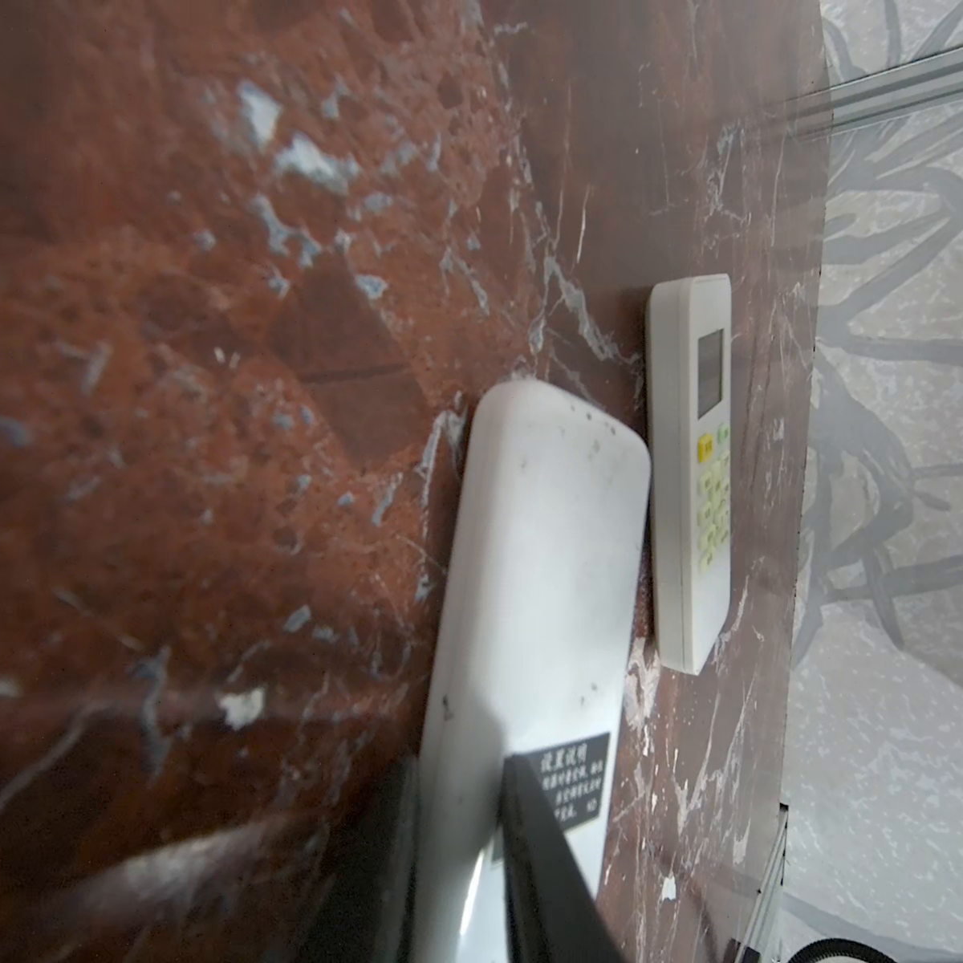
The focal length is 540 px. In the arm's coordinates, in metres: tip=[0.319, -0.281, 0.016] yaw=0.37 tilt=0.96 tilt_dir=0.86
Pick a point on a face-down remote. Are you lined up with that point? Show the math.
Face-down remote: pixel (532, 583)
Going straight down, the gripper lands at: (454, 791)
Gap right in the image ~ 0.015 m
Gap up in the image ~ 0.032 m
Image right, in the arm's axes = (cos(yaw), sin(yaw)) = (cos(0.37), sin(0.37)) = (0.932, 0.362)
Image up, in the arm's axes = (-sin(yaw), cos(yaw)) = (-0.362, 0.932)
Move = gap right * image right + gap up * image up = 0.015 * (0.932, 0.362) + 0.032 * (-0.362, 0.932) = (0.002, 0.035) m
Target = tip + move = (0.319, -0.281) + (0.002, 0.035) = (0.321, -0.246) m
Length of the move = sqrt(0.002**2 + 0.035**2) = 0.035 m
Lined up (within 0.02 m)? 0.035 >= 0.02, so no
